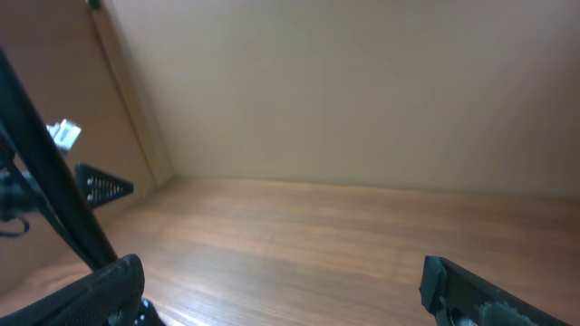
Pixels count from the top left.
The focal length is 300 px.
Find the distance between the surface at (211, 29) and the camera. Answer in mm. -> Approximately 972 mm.
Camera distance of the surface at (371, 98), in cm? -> Approximately 87.5 cm.
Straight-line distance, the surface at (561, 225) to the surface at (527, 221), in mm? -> Approximately 64 mm.
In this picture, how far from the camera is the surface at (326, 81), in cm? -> Approximately 90.3 cm.
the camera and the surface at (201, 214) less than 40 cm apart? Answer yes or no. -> No.
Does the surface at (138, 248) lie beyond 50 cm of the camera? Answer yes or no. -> Yes.
